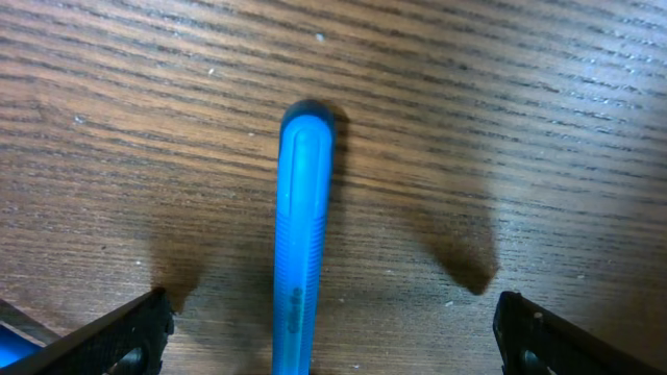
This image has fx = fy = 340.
Please give the horizontal and the vertical move that line up the jaws with the toothbrush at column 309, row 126.
a: left by 0.3 cm / down by 5.6 cm
b: left by 0.3 cm / up by 5.6 cm

b

